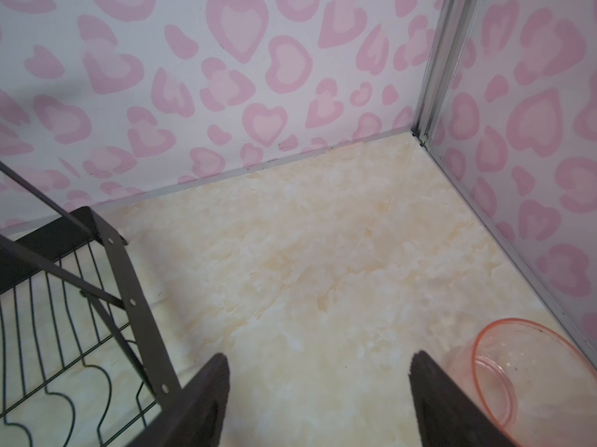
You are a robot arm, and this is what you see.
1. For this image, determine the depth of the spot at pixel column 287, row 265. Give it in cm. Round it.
About 34 cm
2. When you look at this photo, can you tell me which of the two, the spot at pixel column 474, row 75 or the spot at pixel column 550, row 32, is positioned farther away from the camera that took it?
The spot at pixel column 474, row 75
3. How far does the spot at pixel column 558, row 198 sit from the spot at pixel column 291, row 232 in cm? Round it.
About 34 cm
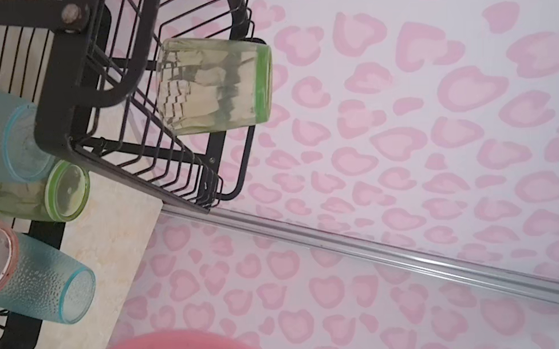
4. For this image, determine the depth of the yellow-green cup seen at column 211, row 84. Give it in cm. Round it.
About 33 cm
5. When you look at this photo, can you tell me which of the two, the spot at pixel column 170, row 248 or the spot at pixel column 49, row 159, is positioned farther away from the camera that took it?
The spot at pixel column 170, row 248
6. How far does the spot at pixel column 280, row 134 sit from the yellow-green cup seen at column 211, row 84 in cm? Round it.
About 38 cm
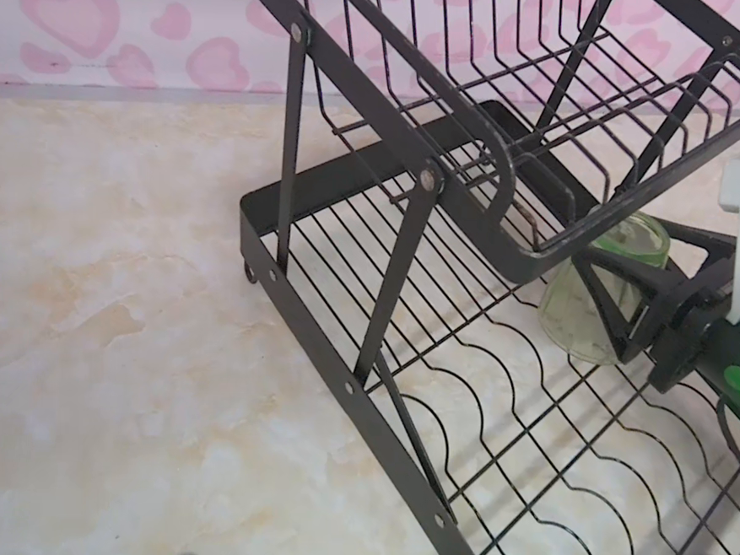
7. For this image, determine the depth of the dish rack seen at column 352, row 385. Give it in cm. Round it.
About 39 cm
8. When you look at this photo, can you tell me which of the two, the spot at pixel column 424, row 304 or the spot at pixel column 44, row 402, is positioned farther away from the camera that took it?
The spot at pixel column 424, row 304
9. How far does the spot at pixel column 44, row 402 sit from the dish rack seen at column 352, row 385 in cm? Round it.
About 20 cm
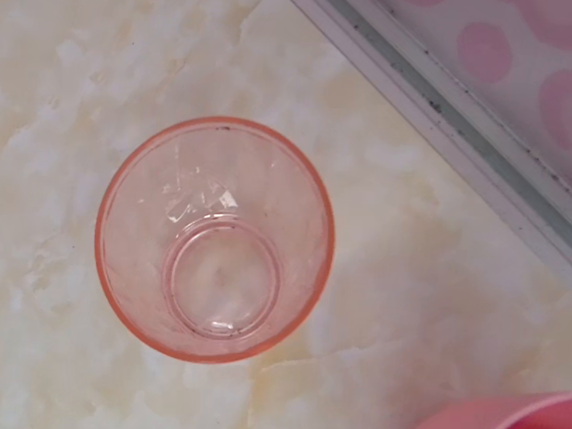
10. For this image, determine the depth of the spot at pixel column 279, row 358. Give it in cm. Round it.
About 26 cm
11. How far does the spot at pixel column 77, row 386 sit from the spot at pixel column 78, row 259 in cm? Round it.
About 7 cm
